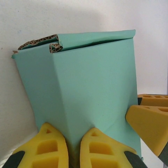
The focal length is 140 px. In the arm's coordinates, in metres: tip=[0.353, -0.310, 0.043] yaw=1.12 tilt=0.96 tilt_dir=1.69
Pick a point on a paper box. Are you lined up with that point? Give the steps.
Paper box: at (82, 88)
Spot straight below the gripper: (49, 126)
Offset right in the picture ≈ -0.011 m (measured parallel to the ground, though from here the point appears right of the landing spot)
Offset up in the picture ≈ 0.032 m
Picture right, in the arm's axes = (cos(yaw), sin(yaw)) = (cos(1.12), sin(1.12)) = (0.436, 0.900)
Picture up, in the arm's axes = (-sin(yaw), cos(yaw)) = (-0.900, 0.436)
Move = offset right × picture right + offset up × picture up = -0.011 × (0.436, 0.900) + 0.032 × (-0.900, 0.436) = (-0.034, 0.004) m
New position = tip + move = (0.353, -0.310) + (-0.034, 0.004) = (0.319, -0.306) m
Length of the move = √((-0.034)² + 0.004²) = 0.034 m
Lined up (within 0.02 m)? 0.034 ≥ 0.02, so no
